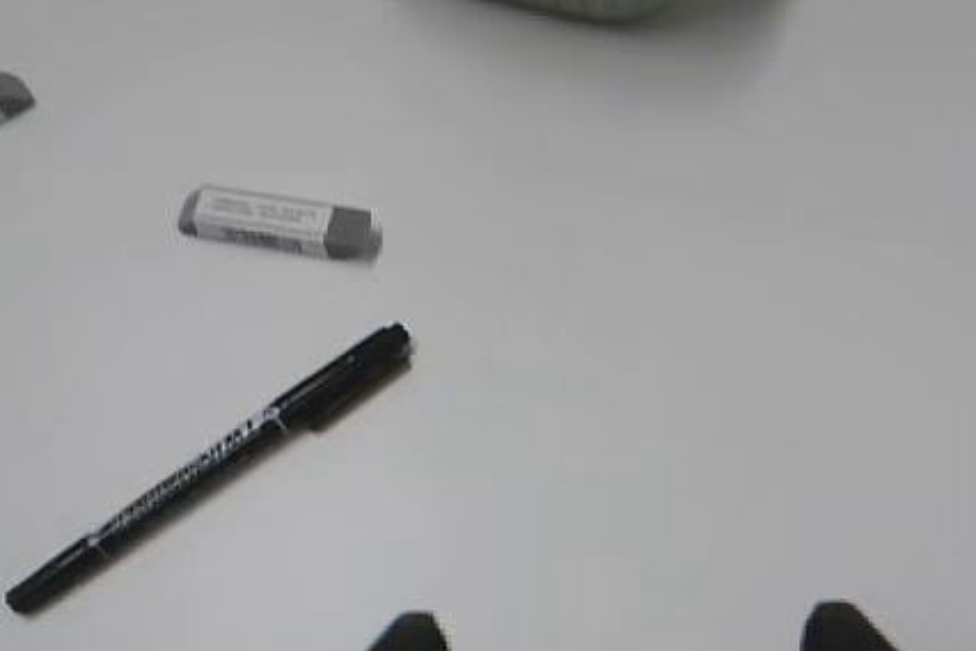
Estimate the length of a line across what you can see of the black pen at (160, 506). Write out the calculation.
Real size ~ 13.7 cm
Opposite edges: (12, 607), (409, 338)
Size in pixels = sqrt((409 - 12)**2 + (607 - 338)**2) = 480 px
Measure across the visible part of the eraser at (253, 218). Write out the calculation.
Real size ~ 6.3 cm
Opposite edges: (183, 208), (371, 237)
Size in pixels = sqrt((371 - 183)**2 + (237 - 208)**2) = 190 px
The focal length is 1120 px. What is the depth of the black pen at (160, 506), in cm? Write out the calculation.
Depth = focal length * real size / size in pixels = 1120 * 13.7 / 480 = 32.0 cm
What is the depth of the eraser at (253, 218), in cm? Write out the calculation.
Depth = focal length * real size / size in pixels = 1120 * 6.3 / 190 = 37.1 cm
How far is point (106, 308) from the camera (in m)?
0.369
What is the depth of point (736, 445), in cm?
36.0
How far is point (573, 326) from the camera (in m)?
0.375
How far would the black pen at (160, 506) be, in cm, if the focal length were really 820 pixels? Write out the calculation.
Depth = focal length * real size / size in pixels = 820 * 13.7 / 480 = 23.4 cm
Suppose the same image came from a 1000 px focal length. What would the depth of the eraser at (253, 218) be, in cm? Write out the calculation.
Depth = focal length * real size / size in pixels = 1000 * 6.3 / 190 = 33.2 cm
